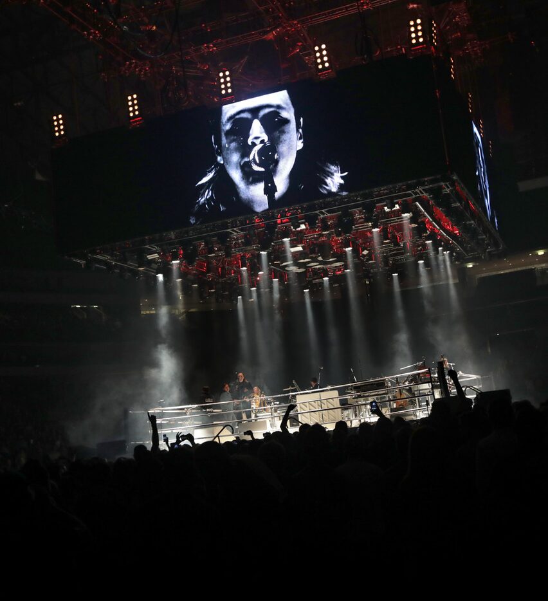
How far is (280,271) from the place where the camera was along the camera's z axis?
1742 cm

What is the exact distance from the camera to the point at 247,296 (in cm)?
1830

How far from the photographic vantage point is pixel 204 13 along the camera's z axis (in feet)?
50.0

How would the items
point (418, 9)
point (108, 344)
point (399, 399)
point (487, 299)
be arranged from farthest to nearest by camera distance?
point (108, 344)
point (487, 299)
point (418, 9)
point (399, 399)

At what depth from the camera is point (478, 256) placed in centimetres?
1670

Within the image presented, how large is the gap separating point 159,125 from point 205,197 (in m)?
1.62

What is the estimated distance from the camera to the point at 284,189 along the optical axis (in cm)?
1158

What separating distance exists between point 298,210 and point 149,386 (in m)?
12.6

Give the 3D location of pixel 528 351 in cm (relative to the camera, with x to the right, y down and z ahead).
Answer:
(674, 134, 1873)

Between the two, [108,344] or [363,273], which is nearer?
[363,273]

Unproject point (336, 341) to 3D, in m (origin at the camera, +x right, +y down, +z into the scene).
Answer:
(1.90, 1.25, 21.62)

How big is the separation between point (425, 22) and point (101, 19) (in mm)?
5742

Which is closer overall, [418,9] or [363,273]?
[418,9]

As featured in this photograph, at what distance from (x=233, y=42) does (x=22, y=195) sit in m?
8.60

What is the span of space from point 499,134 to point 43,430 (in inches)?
591

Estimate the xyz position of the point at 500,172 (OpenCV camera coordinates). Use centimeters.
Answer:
(553, -312, 1730)

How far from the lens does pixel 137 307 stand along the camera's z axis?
23.7m

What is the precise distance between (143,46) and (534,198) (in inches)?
397

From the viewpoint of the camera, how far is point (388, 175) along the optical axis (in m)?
11.0

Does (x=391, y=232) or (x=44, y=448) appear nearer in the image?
(x=391, y=232)

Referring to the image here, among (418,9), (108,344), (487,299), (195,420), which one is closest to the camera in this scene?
(418,9)

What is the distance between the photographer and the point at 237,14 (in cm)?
1397

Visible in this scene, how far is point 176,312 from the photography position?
23.0 metres
